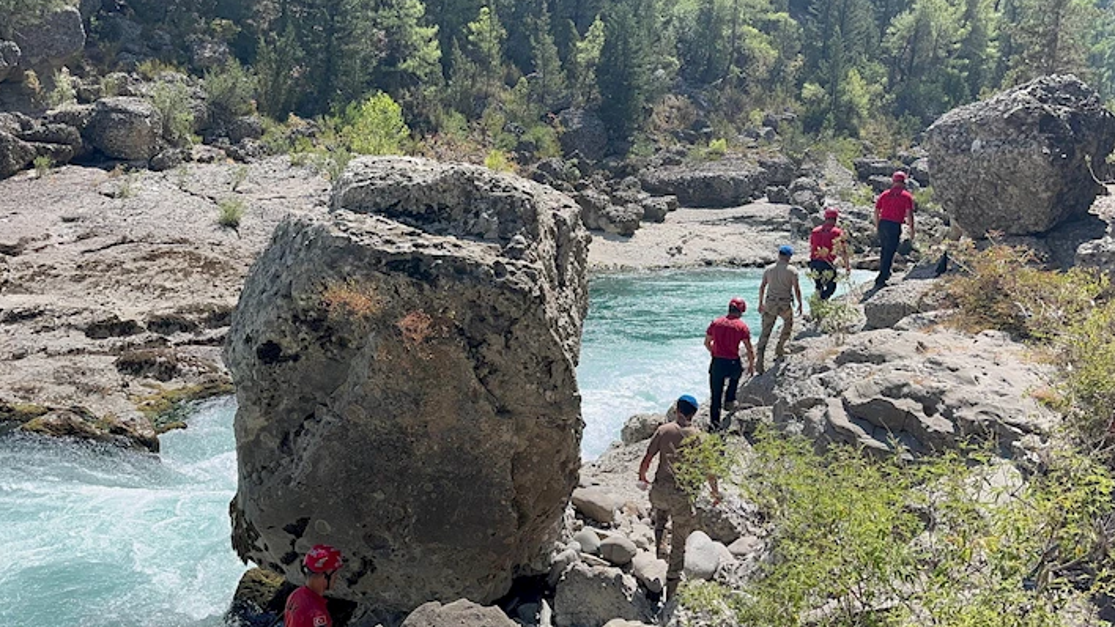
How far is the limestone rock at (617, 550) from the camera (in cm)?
839.8
